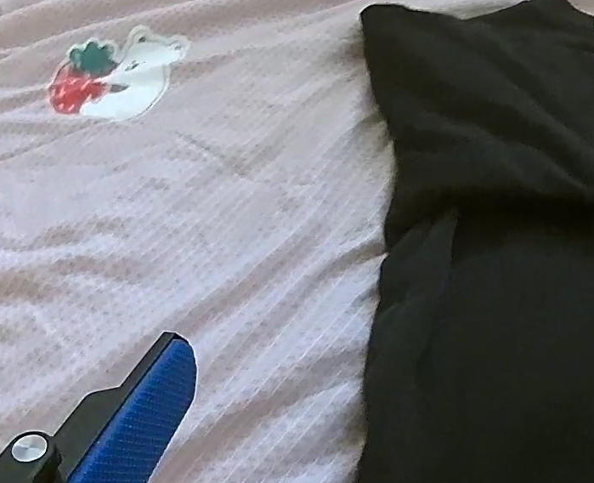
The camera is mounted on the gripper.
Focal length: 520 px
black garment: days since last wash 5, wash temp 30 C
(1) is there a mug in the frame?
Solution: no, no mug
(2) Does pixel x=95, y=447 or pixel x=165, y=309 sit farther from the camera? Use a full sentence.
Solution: Checking pixel x=95, y=447 against pixel x=165, y=309, the farther from the camera turns out to be pixel x=165, y=309.
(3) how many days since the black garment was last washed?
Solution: It was last washed 5 days ago.
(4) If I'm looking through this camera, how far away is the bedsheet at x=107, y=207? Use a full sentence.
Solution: The range from the camera to the bedsheet at x=107, y=207 is 25.4 centimetres.
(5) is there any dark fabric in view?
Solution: Yes, there's a dark piece of fabric on the right.
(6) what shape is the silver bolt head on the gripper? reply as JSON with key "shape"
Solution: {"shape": "round"}
